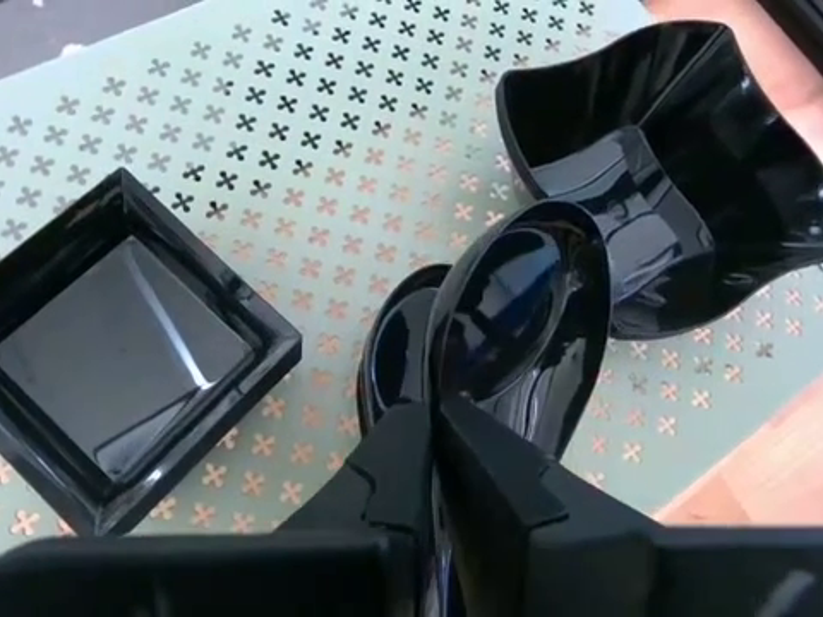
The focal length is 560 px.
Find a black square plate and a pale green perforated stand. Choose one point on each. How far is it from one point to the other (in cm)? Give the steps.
Black square plate: at (98, 386), depth ≈ 13.8 cm
Pale green perforated stand: at (30, 206), depth ≈ 17.1 cm
Difference in the image plane ≈ 6.4 cm
Depth difference = 17.1 − 13.8 = 3.3 cm
Total distance = √(difference in the image plane² + depth difference²) = √(6.4² + 3.3²) = 7.2 cm
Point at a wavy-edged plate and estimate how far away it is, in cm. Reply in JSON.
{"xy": [679, 163], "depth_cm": 19.4}
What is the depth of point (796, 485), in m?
0.341
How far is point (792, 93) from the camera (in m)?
0.429
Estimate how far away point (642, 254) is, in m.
0.188
